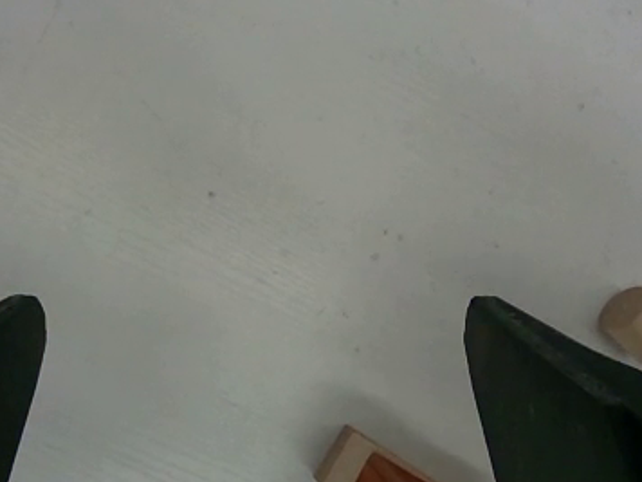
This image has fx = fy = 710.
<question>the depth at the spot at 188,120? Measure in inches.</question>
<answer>12.9</answer>
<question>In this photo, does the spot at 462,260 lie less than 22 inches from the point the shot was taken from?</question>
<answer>yes</answer>
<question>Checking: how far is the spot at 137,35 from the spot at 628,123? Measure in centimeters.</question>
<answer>26.7</answer>
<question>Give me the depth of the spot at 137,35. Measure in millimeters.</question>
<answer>323</answer>
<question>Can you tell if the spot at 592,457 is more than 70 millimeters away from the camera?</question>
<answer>yes</answer>
